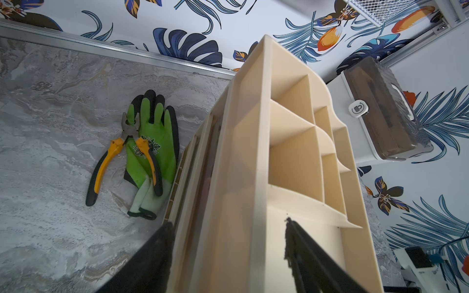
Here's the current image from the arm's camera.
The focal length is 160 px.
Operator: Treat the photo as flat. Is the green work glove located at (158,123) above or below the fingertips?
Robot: above
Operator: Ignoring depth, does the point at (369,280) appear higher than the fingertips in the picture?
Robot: no
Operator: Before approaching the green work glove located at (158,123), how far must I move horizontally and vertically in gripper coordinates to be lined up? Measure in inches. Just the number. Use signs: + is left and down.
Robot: (5.9, 1.6)
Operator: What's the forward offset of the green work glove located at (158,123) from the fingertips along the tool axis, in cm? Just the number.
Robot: 25.5
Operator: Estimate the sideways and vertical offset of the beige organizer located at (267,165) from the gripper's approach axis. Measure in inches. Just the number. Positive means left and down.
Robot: (-0.8, -1.3)
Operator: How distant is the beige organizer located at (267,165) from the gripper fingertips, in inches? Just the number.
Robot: 1.6
